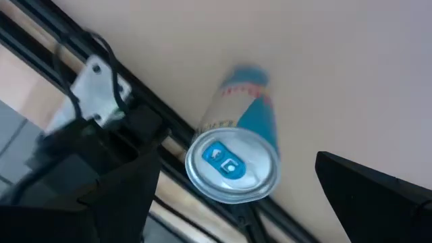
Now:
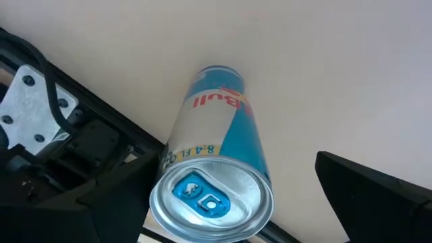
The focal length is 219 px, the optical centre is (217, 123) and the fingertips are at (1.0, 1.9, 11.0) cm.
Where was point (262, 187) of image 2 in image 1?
[271, 158]
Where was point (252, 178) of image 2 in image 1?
[263, 149]
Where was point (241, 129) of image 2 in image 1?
[258, 113]
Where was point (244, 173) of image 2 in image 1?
[257, 145]
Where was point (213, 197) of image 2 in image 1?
[233, 161]
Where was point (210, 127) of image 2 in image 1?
[232, 108]
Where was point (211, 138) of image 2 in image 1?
[232, 115]
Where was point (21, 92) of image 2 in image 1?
[89, 78]
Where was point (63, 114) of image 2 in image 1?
[121, 97]
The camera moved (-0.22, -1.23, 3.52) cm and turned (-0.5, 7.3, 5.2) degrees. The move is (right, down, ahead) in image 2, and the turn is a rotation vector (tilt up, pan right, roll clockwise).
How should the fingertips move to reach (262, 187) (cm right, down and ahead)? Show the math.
Match in image 1: (271, 158)
Lens distortion: small
Without the rotation = (271, 158) rotated by (0.5, -7.3, -5.2) degrees = (245, 152)
Shift in y = 152 − 187 = -35 px
Pixels from centre = 152 − 123 = 29 px
Depth = (focal length × move down − pixels from centre × move ahead) / shift = (219 × (-1.23) − 29 × 3.52) / (-35) = (-269.37 − 102.08) / (-35) = -371.45 / (-35) = 10.6 cm
Right of the camera = (x − centre x) × depth / focal length = (262 − 217) × 10.6 / 219 = 2.2 cm
Down from the camera = (y − centre y) × depth / focal length = (187 − 123) × 10.6 / 219 = 3.1 cm
Offset = (right, down, depth) − fingertips = (2.2, 3.1, 10.6) − (1.0, 1.9, 11.0) = (1.2, 1.2, -0.4) cm
Between the fingers? maybe
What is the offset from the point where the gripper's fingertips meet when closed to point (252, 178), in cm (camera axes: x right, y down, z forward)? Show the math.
Match in image 1: (263, 149)
Lens distortion: small
Without the rotation = (263, 149) rotated by (0.5, -7.3, -5.2) degrees = (237, 144)
Shift in y = 144 − 178 = -34 px
Pixels from centre = 144 − 123 = 21 px
Depth = (focal length × move down − pixels from centre × move ahead) / shift = (219 × (-1.23) − 21 × 3.52) / (-34) = (-269.37 − 73.92) / (-34) = -343.29 / (-34) = 10.1 cm
Right of the camera = (x − centre x) × depth / focal length = (252 − 217) × 10.1 / 219 = 1.6 cm
Down from the camera = (y − centre y) × depth / focal length = (178 − 123) × 10.1 / 219 = 2.5 cm
Offset = (right, down, depth) − fingertips = (1.6, 2.5, 10.1) − (1.0, 1.9, 11.0) = (0.6, 0.6, -0.9) cm
Between the fingers? yes
